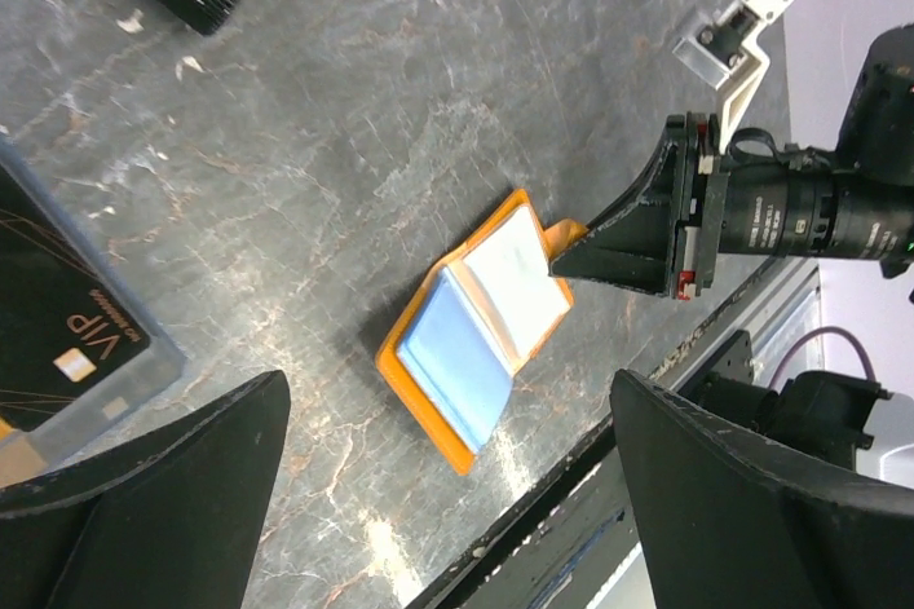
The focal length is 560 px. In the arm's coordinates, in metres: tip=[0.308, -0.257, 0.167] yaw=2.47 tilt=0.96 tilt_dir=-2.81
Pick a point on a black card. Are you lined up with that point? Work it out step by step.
Black card: at (10, 313)
Spot straight below the gripper: (255, 320)
Gap right in the picture ≈ -0.094 m
Gap up in the picture ≈ 0.012 m
Picture right, in the arm's axes = (cos(yaw), sin(yaw)) = (cos(2.47), sin(2.47)) = (-0.783, 0.622)
Picture up, in the arm's axes = (-sin(yaw), cos(yaw)) = (-0.622, -0.783)
Move = gap right × picture right + gap up × picture up = -0.094 × (-0.783, 0.622) + 0.012 × (-0.622, -0.783) = (0.066, -0.068) m
New position = tip + move = (0.308, -0.257) + (0.066, -0.068) = (0.374, -0.325) m
Length of the move = √(0.066² + (-0.068)²) = 0.095 m
Lined up (within 0.02 m)? 0.095 ≥ 0.02, so no
